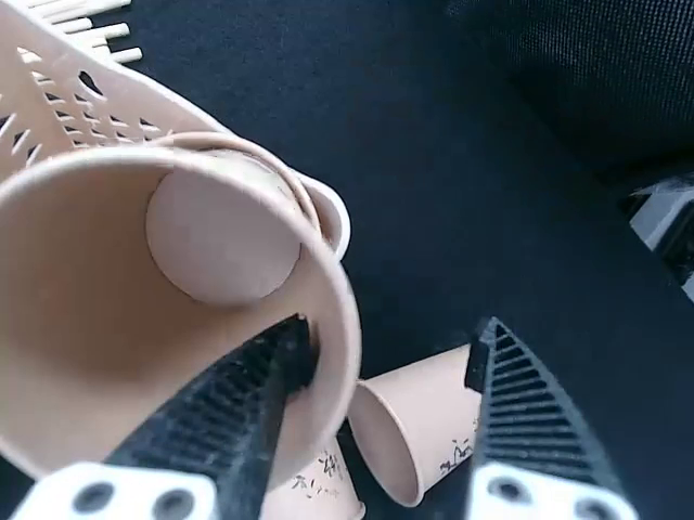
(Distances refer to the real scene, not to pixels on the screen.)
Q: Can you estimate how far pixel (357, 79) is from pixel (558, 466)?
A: 322 mm
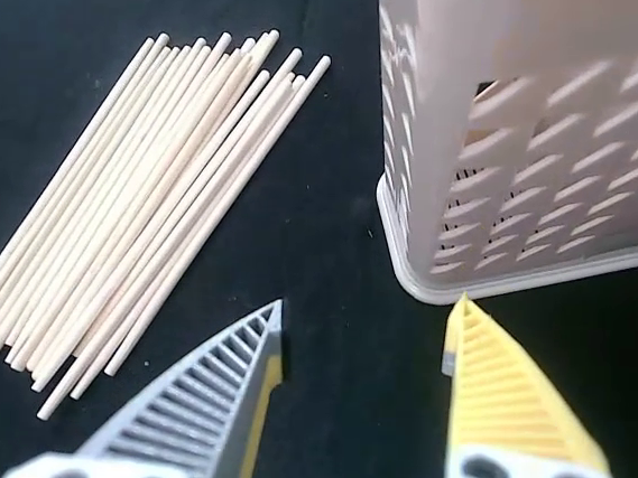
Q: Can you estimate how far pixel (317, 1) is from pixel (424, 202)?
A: 201 mm
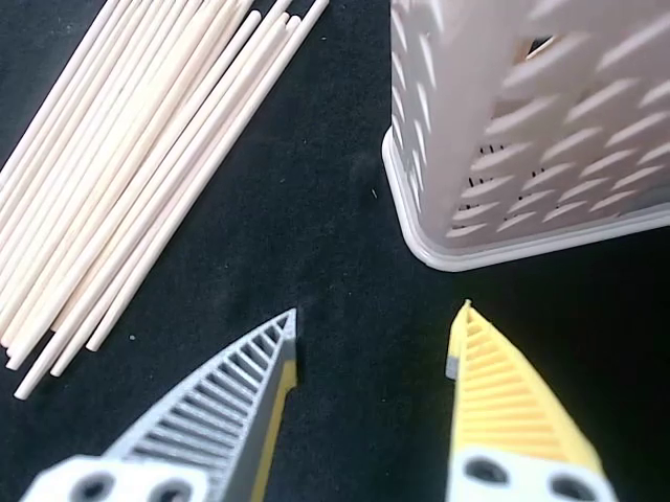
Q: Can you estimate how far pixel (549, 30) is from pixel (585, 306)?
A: 125 mm
